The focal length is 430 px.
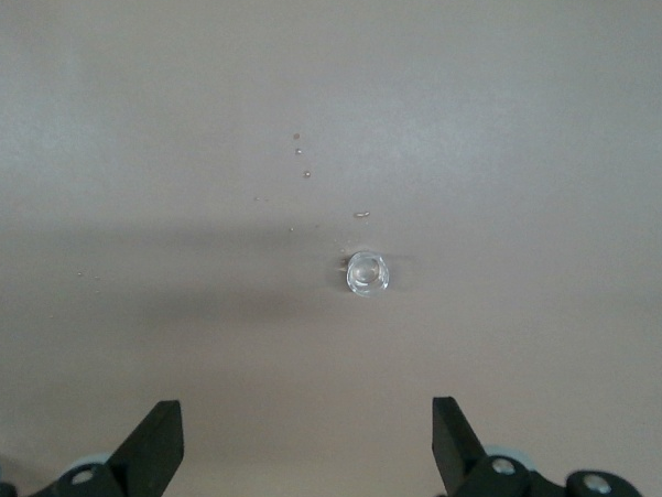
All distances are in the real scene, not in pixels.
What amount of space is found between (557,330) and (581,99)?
30.2cm

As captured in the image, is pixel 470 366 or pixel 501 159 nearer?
pixel 501 159

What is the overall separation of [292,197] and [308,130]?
8.7 cm

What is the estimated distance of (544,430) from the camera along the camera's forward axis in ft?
1.970

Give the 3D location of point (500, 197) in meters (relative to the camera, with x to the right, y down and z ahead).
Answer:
(0.220, -0.066, 0.548)

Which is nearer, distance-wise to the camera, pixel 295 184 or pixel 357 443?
pixel 295 184

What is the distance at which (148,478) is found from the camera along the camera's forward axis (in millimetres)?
124

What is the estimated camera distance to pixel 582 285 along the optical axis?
56.4 cm

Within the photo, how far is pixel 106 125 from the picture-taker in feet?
1.774

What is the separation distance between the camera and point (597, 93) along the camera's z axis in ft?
1.720

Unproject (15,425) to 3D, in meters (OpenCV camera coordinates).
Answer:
(-0.452, 0.255, 0.613)

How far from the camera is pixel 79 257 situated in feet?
1.871

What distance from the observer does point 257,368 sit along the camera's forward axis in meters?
0.592

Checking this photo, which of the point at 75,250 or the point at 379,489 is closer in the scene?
the point at 75,250

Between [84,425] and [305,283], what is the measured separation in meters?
0.384

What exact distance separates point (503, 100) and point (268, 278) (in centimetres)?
37.7

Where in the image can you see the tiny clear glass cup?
(368, 272)

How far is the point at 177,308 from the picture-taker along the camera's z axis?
22.80 inches
